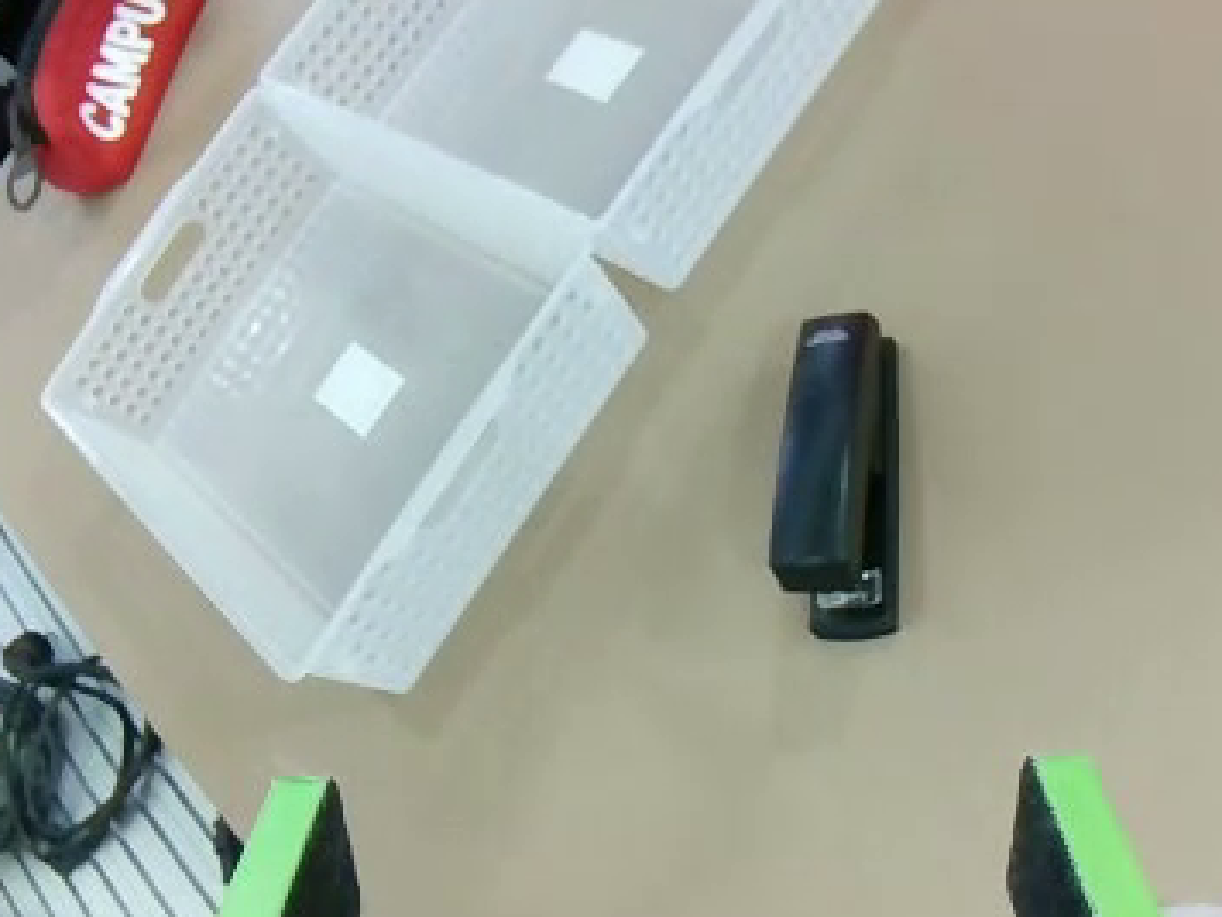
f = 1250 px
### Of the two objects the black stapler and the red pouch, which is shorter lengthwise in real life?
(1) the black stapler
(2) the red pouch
1

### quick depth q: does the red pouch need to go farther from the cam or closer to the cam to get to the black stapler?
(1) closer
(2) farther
1

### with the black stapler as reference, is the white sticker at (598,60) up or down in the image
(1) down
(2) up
2

